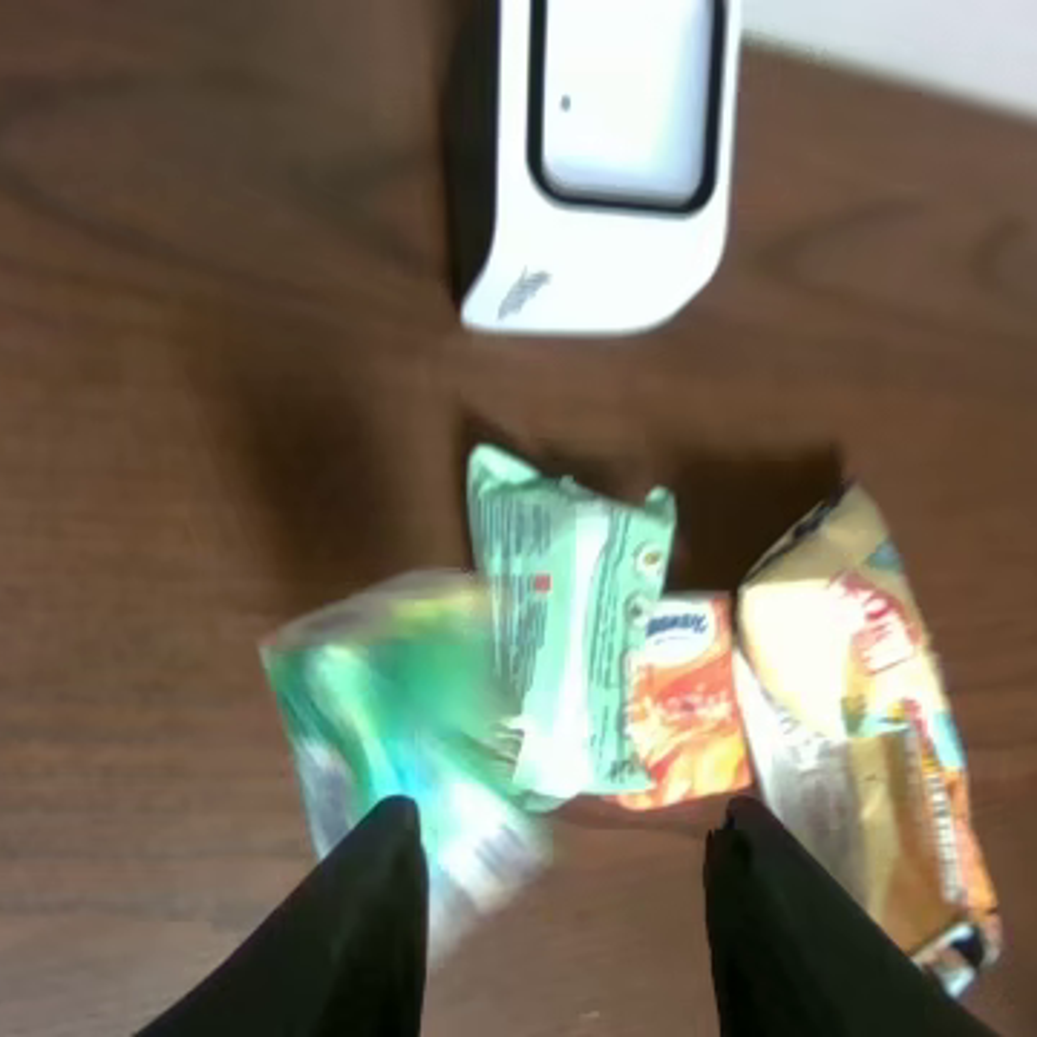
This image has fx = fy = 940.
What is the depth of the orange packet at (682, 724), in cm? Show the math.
True size ≈ 7.3 cm
Edges: (682, 597), (682, 802)
Size in pixels = 802 - 597 = 205 px
Distance = focal length × true size / size in pixels = 940 × 7.3 / 205 = 33.5 cm
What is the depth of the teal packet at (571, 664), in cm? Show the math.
True size ≈ 10.4 cm
Edges: (571, 482), (571, 796)
Size in pixels = 796 - 482 = 314 px
Distance = focal length × true size / size in pixels = 940 × 10.4 / 314 = 31.1 cm
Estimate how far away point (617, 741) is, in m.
0.309
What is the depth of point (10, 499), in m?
0.276
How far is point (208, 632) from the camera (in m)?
0.297
